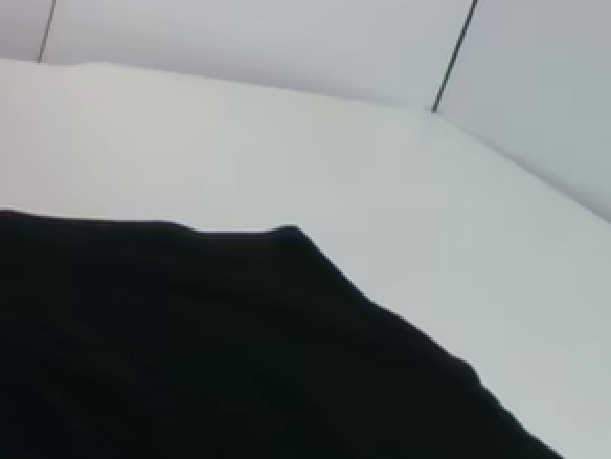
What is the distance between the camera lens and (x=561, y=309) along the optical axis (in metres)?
0.858

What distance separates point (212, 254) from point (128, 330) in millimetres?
118

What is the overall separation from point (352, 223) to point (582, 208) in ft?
1.053

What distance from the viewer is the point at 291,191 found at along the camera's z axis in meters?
0.891

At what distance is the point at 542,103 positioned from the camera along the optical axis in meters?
1.158

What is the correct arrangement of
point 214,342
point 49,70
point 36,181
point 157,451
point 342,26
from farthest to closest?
point 342,26 > point 49,70 > point 36,181 > point 214,342 > point 157,451

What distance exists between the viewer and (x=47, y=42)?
39.35 inches

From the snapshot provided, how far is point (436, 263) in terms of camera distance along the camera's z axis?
857mm

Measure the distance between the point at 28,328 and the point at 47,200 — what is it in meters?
0.168

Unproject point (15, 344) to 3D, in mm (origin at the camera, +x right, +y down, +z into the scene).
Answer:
(-125, 50, 566)

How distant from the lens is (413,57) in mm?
1194

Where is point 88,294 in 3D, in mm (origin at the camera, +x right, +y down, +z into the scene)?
(-104, 32, 629)

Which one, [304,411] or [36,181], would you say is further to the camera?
[36,181]

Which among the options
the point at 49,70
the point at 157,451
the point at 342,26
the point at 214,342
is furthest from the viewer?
the point at 342,26

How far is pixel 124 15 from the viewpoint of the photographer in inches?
40.34

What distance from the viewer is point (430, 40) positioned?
3.915 feet

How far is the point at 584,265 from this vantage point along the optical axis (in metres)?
0.965

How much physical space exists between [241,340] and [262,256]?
0.110 metres

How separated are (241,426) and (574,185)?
650mm

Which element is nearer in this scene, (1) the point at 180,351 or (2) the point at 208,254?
(1) the point at 180,351

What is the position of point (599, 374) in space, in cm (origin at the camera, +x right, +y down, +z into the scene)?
(18.2, 8.9, 77.4)

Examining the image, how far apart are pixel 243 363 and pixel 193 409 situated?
0.056 meters

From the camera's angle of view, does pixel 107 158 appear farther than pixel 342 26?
No
